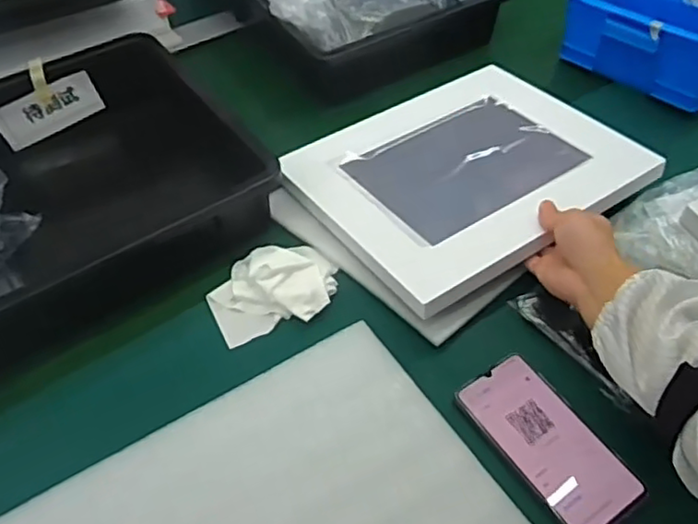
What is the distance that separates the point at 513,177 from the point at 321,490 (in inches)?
13.12

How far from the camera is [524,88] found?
0.71 meters

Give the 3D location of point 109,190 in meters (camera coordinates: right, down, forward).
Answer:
(-0.258, -0.076, 0.723)

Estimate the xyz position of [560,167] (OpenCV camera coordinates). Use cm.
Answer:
(20.2, -9.0, 61.0)

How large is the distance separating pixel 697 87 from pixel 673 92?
2.7 cm

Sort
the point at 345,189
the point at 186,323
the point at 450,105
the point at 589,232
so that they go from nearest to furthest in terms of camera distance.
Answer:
1. the point at 589,232
2. the point at 186,323
3. the point at 345,189
4. the point at 450,105

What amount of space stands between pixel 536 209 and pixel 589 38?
31.7 centimetres

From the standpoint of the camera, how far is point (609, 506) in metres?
0.44

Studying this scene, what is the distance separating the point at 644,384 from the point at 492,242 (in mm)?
177

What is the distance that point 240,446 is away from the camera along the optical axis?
0.48m

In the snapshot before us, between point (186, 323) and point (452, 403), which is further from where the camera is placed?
point (186, 323)

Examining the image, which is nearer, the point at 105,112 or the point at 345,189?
the point at 345,189

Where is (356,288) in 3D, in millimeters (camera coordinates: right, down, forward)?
(7, 24, 575)

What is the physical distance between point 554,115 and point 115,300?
467mm

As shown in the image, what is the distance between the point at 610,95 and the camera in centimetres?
76.4

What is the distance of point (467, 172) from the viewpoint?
0.63 meters

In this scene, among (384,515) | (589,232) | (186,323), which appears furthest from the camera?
(186,323)

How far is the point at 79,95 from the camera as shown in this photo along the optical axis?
2.362ft

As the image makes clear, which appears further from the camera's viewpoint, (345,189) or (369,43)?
(369,43)

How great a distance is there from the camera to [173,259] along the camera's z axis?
0.58 metres

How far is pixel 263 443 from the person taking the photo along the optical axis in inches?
19.05

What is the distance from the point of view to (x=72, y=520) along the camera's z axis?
0.44m

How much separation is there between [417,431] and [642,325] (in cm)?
18.2
